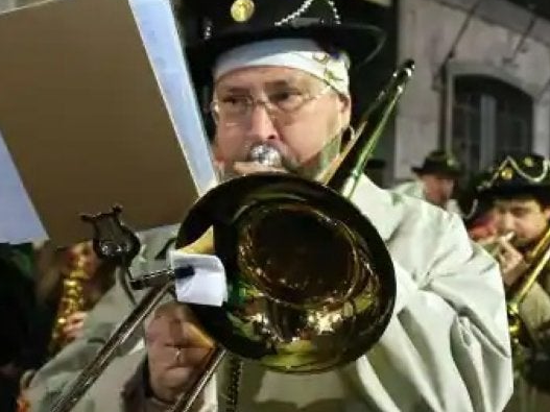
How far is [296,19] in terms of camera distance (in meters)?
2.77

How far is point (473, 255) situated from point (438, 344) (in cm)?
36

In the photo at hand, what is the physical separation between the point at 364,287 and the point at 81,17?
649 mm

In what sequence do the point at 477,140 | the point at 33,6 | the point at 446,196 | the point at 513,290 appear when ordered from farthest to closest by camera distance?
the point at 477,140 → the point at 446,196 → the point at 513,290 → the point at 33,6

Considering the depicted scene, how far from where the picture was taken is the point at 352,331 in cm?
228

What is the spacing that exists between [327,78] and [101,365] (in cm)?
85

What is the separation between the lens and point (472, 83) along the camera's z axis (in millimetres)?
17050

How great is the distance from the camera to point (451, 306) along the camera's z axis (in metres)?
2.54

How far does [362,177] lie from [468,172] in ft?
37.3

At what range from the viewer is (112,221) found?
2.35 metres

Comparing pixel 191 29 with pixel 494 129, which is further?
pixel 494 129

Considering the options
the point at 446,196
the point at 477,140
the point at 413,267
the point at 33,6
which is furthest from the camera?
the point at 477,140

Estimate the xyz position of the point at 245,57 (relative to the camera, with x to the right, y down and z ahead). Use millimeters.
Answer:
(-58, -301, 2769)

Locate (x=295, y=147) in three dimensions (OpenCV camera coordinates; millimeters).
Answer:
(42, -116, 2686)

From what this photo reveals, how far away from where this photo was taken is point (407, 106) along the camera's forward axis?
1459 cm

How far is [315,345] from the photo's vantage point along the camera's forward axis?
7.48ft

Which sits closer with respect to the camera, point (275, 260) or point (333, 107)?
point (275, 260)

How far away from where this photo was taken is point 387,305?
2.27m

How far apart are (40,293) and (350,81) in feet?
10.6

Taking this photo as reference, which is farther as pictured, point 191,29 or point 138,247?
point 191,29

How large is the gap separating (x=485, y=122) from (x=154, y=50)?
1554 cm

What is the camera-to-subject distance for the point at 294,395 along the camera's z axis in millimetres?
2549

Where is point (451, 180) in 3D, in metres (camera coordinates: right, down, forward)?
(1.29, -0.19, 9.80)
